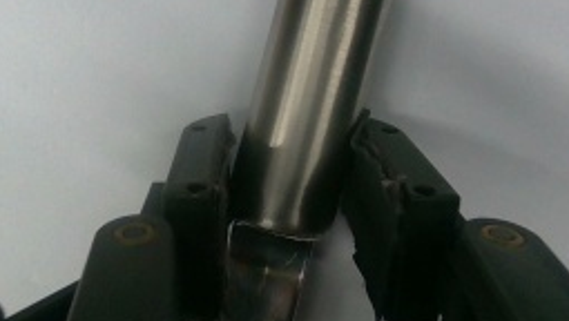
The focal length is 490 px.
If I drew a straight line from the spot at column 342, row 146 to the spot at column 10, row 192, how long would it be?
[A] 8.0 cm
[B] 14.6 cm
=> A
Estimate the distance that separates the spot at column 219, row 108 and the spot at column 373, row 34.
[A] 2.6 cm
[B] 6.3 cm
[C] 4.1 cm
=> C
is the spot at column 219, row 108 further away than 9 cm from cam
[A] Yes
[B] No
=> A
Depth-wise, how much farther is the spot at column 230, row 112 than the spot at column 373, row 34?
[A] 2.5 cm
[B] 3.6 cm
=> A
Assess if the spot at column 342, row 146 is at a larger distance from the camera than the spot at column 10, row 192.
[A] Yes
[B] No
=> B
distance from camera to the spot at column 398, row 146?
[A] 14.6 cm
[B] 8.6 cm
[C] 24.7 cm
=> B
